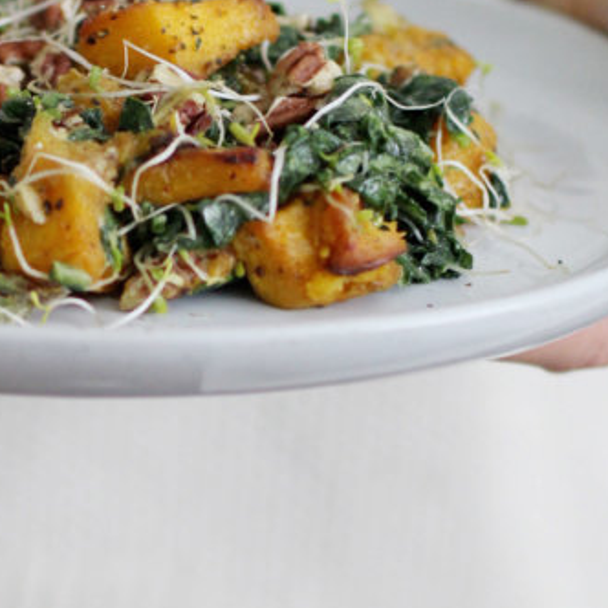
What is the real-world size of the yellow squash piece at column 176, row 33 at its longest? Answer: approximately 4.4 cm
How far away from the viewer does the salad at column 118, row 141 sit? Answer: approximately 48.1 cm
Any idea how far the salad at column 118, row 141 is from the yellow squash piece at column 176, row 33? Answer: approximately 3.3 cm
